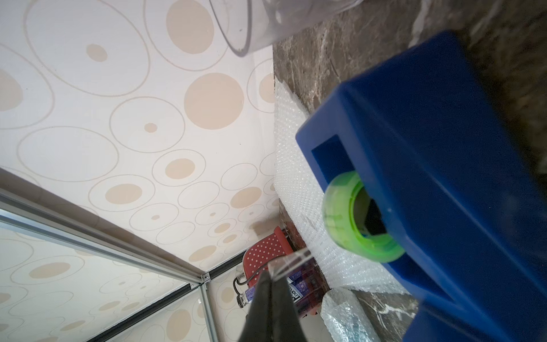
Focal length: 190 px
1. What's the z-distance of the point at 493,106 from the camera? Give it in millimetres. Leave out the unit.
88
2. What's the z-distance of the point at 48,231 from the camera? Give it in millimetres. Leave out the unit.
307
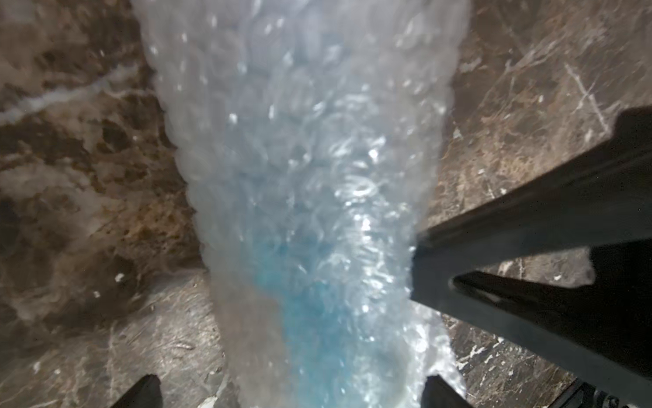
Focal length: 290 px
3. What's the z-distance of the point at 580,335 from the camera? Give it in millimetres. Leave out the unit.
90
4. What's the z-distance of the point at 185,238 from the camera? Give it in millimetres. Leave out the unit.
109
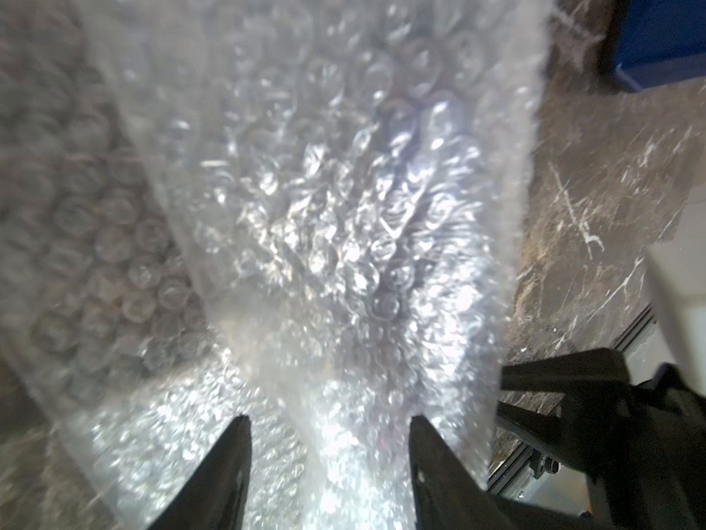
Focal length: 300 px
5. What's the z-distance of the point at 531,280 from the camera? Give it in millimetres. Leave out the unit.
248
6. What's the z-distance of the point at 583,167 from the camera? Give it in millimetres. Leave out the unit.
246
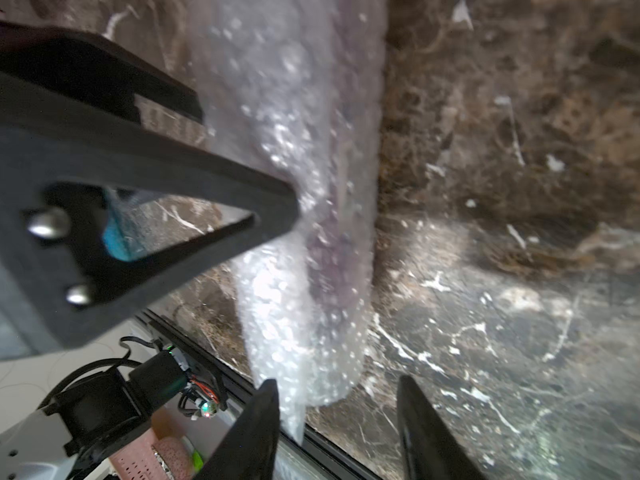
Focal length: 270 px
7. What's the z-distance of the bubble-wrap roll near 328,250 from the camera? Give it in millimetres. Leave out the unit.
108
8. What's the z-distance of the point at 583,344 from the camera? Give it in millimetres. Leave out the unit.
100
